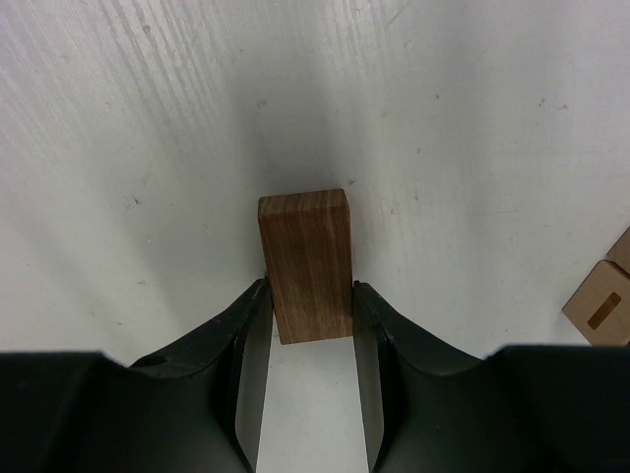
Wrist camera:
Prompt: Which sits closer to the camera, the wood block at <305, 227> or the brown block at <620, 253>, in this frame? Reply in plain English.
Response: The wood block is closer.

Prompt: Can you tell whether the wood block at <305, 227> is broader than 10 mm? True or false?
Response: True.

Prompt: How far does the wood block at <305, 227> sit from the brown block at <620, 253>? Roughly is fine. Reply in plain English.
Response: It comes to 131 mm.

